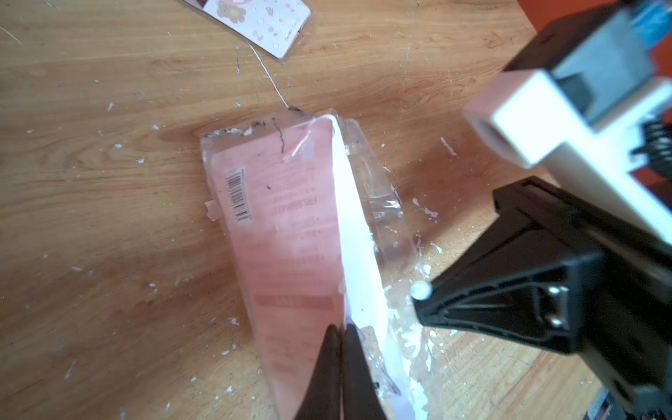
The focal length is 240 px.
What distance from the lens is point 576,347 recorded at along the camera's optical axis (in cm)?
12.3

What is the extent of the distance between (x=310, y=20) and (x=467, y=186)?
25.7cm

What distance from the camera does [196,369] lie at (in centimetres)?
15.0

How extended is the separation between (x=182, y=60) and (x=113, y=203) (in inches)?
5.01

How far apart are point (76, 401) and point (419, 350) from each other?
226 mm

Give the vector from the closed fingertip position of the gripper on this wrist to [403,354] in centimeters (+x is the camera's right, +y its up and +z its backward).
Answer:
(5.3, -6.8, -10.2)

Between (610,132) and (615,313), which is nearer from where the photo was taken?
(610,132)

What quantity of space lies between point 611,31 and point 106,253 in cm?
26.9

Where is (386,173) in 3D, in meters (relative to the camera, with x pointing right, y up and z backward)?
(0.048, 0.030, -0.245)

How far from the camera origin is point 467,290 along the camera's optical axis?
0.433ft

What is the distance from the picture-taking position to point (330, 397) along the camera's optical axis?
0.06 m

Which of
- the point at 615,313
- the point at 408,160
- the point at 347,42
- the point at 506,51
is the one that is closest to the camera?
the point at 615,313

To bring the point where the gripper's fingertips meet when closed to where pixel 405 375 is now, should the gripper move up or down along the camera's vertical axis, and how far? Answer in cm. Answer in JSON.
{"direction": "down", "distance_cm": 8.0}

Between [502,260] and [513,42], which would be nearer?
[502,260]

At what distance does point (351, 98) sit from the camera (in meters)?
0.26

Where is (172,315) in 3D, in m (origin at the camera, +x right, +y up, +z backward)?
(-0.110, -0.069, -0.154)

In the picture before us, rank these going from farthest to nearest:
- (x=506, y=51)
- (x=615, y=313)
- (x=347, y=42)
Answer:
(x=506, y=51) > (x=347, y=42) > (x=615, y=313)

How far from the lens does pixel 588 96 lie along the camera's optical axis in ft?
0.28

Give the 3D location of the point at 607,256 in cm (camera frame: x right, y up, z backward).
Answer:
(12.2, -2.3, -10.7)

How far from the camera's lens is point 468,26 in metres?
0.39

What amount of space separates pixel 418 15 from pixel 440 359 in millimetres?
412

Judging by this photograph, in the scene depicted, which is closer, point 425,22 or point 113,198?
point 113,198

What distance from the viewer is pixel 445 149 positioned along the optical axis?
28.4 cm

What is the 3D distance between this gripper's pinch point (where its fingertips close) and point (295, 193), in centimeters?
6.6

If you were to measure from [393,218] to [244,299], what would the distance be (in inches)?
5.75

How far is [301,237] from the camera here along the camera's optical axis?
0.12 meters

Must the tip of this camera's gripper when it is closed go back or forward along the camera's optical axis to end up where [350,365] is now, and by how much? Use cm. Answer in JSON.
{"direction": "back", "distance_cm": 2.3}
